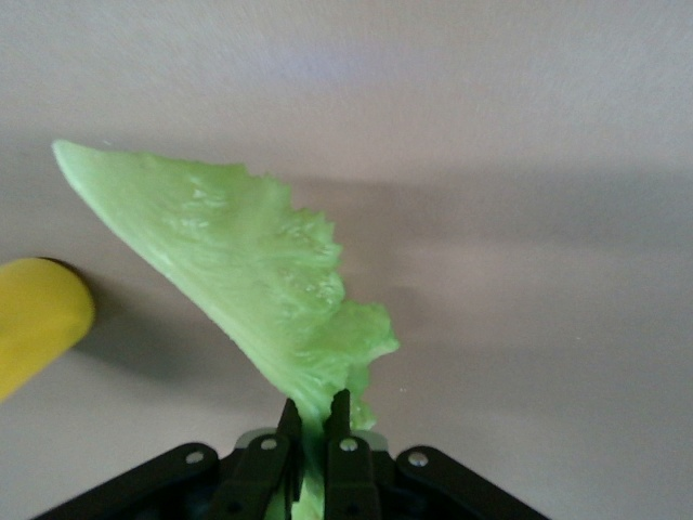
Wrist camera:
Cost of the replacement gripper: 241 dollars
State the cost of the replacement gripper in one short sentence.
The replacement gripper costs 241 dollars.
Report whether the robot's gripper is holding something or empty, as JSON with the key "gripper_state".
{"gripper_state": "holding something"}
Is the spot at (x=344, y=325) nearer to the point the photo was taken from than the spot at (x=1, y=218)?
Yep.
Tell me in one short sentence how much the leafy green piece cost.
The photo doesn't show what the leafy green piece cost, so I can't tell.
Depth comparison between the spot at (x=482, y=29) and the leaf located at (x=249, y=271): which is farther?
The spot at (x=482, y=29).
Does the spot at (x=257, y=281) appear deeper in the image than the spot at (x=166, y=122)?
Nope.
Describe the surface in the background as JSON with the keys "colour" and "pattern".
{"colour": "grey", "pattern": "plain"}
